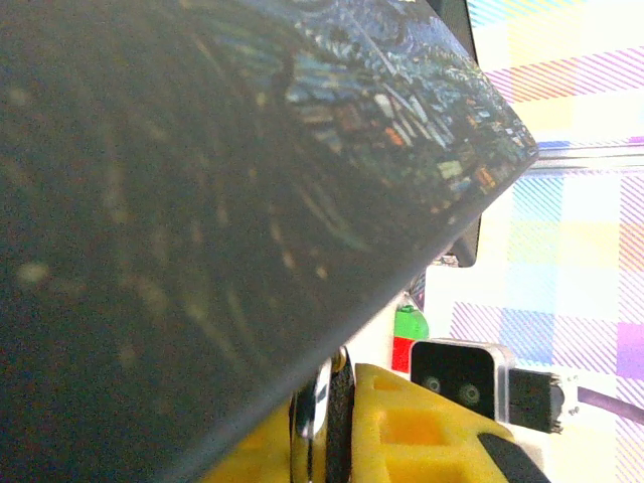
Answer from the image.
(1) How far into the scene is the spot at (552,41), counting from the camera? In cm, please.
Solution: about 52.8 centimeters
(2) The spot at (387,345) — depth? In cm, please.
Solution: about 43.1 centimeters
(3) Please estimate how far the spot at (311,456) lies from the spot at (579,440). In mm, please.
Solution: about 748 millimeters
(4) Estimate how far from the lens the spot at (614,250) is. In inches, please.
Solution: about 26.9 inches
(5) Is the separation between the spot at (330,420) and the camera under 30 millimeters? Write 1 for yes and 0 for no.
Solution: 0
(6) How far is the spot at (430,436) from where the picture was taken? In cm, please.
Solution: about 6.3 centimeters
